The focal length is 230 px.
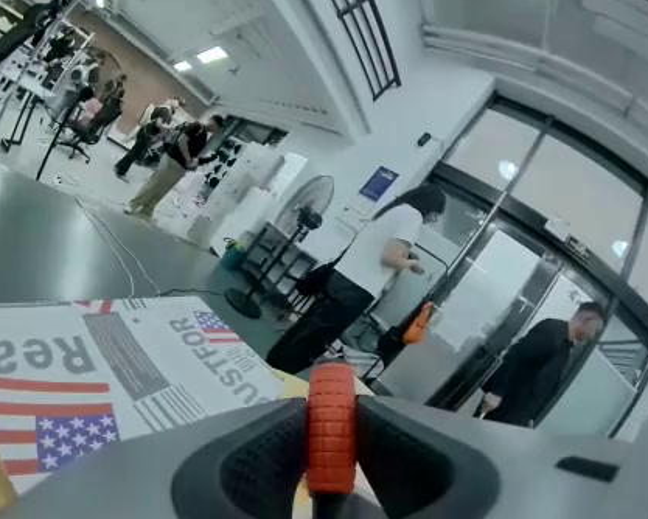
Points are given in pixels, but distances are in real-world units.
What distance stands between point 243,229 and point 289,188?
0.772 meters

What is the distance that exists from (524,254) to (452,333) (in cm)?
118.8

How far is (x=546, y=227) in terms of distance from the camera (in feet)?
6.425

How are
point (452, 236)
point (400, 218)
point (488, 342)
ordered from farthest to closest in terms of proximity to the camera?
point (452, 236) → point (488, 342) → point (400, 218)

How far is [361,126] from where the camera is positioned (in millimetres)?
3048

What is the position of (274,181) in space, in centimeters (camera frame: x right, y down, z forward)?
(-65.9, -105.2, 305.7)

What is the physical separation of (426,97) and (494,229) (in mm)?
2155

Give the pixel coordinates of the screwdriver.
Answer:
[331, 426]

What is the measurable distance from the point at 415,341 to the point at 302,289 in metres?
1.276

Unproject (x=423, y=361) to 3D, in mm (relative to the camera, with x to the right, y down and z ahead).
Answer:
(1052, 1058, 2193)

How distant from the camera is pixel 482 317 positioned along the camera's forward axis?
2.078m

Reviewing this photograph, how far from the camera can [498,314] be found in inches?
79.36

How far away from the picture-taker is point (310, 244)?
9.523 ft

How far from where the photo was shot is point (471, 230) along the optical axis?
242.7cm

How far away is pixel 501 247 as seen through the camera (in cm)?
220.7

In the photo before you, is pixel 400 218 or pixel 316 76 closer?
pixel 400 218

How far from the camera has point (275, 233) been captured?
274.8 cm

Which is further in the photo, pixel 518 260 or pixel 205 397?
pixel 518 260
